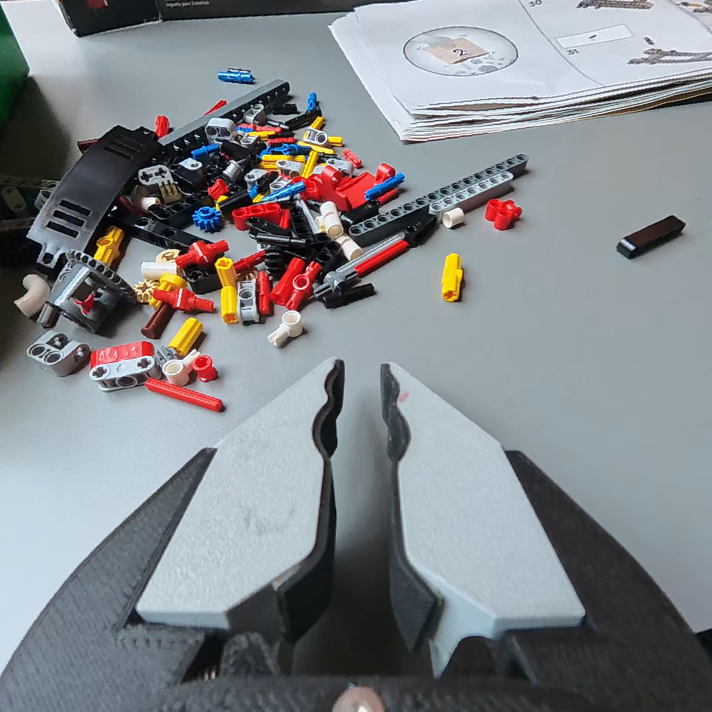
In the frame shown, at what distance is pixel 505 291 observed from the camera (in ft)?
0.675

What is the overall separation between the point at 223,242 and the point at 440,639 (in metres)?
0.183

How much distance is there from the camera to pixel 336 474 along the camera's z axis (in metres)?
0.150

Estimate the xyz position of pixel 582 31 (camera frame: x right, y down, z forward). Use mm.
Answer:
(175, -244, 369)

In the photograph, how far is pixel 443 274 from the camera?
204 millimetres

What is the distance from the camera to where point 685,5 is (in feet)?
1.350

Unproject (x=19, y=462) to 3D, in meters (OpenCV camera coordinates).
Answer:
(-0.117, 0.038, 0.154)

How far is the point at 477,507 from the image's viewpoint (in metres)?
0.078

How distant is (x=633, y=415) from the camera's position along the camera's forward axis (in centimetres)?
16.3

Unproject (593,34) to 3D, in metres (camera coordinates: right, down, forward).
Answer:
(0.182, -0.240, 0.366)

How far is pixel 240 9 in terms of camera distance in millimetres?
408

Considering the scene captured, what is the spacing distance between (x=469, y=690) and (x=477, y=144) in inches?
11.62

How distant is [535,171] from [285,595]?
0.272 m

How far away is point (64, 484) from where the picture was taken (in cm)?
14.8

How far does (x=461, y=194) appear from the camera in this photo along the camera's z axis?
239 millimetres
